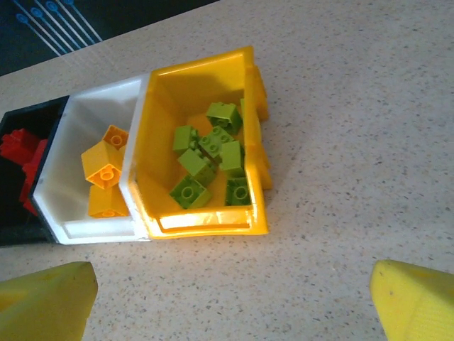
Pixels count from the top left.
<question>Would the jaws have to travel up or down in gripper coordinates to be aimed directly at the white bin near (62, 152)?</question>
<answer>Down</answer>
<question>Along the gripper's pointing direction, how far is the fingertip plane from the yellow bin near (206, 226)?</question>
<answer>About 14.1cm</answer>
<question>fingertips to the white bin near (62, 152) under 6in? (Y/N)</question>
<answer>N</answer>
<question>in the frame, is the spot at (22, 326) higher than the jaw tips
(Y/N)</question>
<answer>N</answer>
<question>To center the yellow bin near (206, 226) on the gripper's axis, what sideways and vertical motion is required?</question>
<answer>Left by 2.2cm; down by 8.6cm</answer>
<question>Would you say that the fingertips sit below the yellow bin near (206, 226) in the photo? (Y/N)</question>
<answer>Y</answer>
